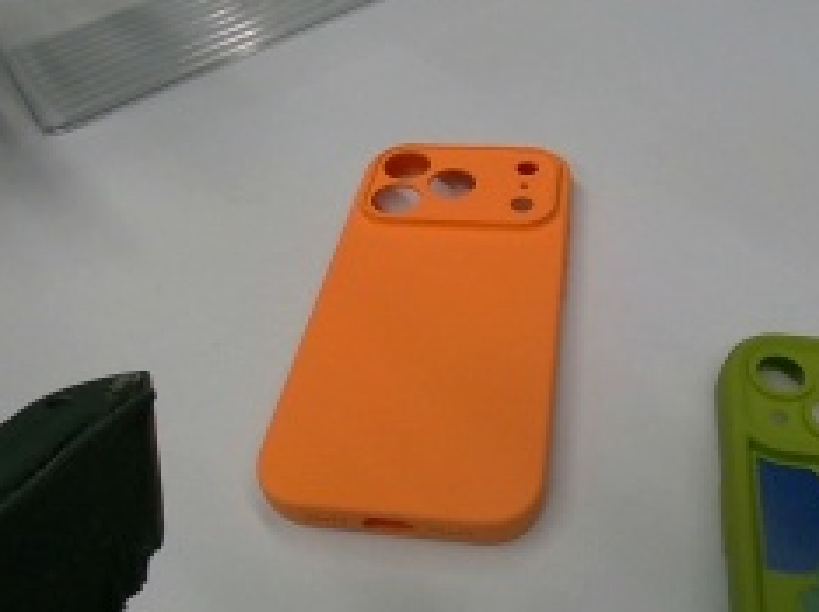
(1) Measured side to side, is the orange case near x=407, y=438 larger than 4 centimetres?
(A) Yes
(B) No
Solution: A
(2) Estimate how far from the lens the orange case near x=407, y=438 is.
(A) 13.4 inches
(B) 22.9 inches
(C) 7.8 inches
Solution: C
